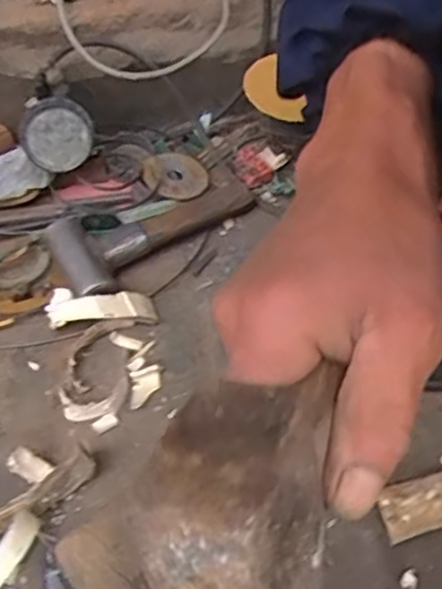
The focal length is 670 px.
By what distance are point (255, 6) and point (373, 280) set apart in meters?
0.53

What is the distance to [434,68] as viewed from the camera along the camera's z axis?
0.962 feet

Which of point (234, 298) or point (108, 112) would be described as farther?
point (108, 112)

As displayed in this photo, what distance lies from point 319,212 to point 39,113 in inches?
18.40

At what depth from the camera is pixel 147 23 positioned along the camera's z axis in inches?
25.78

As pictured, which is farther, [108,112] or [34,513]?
[108,112]

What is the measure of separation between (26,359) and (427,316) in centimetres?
44.4

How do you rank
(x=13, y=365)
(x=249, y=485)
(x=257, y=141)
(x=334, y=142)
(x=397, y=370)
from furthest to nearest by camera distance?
(x=257, y=141) → (x=13, y=365) → (x=334, y=142) → (x=397, y=370) → (x=249, y=485)

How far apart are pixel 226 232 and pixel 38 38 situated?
273 millimetres

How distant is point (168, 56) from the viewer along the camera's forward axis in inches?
26.30

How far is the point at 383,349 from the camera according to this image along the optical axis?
214 mm

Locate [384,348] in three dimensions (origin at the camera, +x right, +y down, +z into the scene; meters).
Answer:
(0.052, 0.017, 0.215)

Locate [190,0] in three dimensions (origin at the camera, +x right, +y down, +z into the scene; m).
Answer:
(-0.031, -0.299, 0.662)

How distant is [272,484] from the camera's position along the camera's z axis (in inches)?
6.00

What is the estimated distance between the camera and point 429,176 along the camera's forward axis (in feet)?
0.83

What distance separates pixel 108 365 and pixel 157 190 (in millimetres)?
183

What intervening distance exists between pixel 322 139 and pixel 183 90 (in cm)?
45.9

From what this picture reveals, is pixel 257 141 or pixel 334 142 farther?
pixel 257 141

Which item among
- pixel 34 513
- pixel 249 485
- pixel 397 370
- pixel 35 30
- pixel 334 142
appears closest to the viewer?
pixel 249 485

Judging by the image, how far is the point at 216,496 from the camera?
0.493 feet

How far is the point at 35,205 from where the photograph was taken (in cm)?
67.6

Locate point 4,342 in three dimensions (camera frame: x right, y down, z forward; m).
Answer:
(-0.192, 0.043, 0.595)

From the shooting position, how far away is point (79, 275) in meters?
0.61
